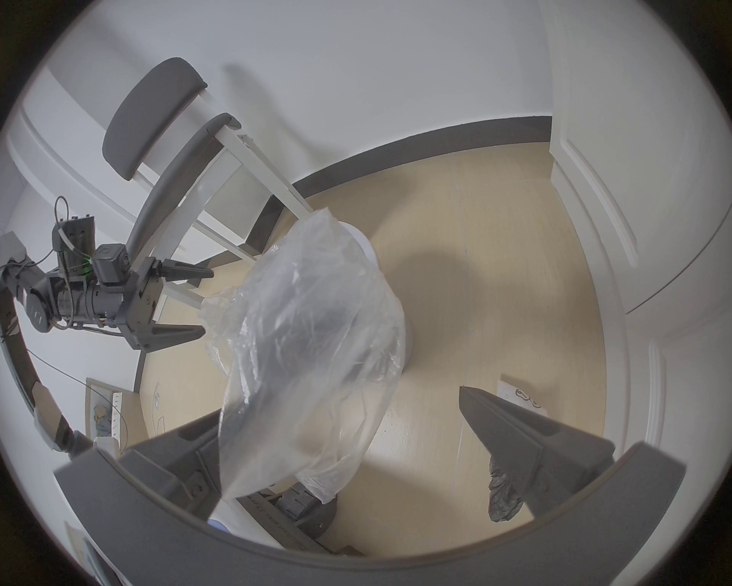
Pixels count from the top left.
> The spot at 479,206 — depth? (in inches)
approximately 16.6 in
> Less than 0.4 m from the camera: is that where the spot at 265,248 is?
no
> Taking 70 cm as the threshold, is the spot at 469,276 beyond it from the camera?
no
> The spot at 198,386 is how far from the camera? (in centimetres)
approximately 69.0 cm
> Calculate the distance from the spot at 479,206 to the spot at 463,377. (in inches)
approximately 15.5 in
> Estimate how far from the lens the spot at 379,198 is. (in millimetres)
approximately 599 mm
